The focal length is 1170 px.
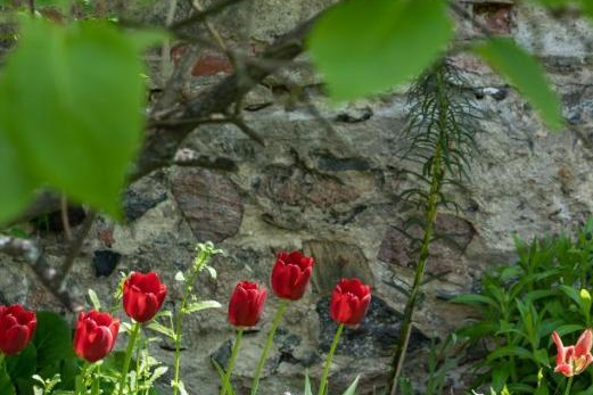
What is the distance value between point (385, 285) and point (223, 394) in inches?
34.0

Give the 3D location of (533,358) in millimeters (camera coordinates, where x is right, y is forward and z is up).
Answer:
(526, 2571, -357)

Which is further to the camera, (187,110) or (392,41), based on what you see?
(187,110)

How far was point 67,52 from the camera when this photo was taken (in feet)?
1.79

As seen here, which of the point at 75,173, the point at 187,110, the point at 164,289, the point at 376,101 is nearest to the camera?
the point at 75,173

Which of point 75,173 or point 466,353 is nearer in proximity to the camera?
point 75,173

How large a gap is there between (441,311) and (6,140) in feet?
8.12

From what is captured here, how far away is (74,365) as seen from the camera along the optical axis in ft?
8.66

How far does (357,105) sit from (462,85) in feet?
0.93

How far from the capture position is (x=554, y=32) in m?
2.96

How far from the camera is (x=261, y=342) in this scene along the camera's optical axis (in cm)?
301

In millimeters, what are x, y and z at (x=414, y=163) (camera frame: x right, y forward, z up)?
(297, 2915, 85)

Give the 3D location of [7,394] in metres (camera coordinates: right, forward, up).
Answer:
(-0.60, 2.48, -0.41)

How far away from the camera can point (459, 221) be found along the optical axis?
2.94 metres

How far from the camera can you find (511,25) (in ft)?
9.53

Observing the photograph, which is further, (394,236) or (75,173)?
(394,236)

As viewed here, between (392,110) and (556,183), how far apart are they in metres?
0.46

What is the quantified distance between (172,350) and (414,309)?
24.6 inches

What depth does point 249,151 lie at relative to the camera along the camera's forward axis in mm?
2930

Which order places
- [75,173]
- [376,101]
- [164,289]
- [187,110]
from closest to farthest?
[75,173] → [187,110] → [164,289] → [376,101]

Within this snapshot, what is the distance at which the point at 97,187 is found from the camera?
529 mm

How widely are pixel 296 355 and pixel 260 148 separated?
1.76ft

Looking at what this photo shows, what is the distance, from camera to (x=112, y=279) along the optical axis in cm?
297
